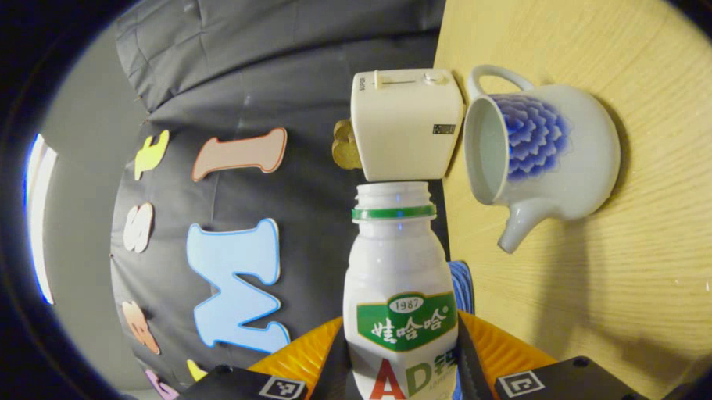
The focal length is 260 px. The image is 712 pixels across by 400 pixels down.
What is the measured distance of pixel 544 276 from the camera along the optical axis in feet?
0.484

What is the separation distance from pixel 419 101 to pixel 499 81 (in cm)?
13.8

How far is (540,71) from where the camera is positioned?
0.126 m

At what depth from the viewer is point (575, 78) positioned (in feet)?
0.294

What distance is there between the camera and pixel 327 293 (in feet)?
1.657

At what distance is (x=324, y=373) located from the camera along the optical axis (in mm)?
78

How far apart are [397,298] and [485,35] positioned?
12.30 inches

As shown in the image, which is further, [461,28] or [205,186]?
[205,186]

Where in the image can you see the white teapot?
[545,150]

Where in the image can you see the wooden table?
(638,251)

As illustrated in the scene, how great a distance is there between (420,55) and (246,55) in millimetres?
598

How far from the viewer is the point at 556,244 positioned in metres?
0.136

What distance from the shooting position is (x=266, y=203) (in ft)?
1.888

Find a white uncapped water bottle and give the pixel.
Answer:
[401, 299]

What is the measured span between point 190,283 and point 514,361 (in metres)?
0.734

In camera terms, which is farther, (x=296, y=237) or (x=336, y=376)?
(x=296, y=237)

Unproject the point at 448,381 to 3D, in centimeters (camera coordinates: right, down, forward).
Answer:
(4.3, 10.9, 9.2)

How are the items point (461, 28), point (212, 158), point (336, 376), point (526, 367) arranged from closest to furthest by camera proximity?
point (526, 367), point (336, 376), point (461, 28), point (212, 158)

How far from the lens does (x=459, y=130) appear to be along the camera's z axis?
0.359m

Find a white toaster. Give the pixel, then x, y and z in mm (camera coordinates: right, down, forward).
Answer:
(406, 125), at (68, -121, 336)

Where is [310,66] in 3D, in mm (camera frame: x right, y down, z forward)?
(-167, -494, 703)
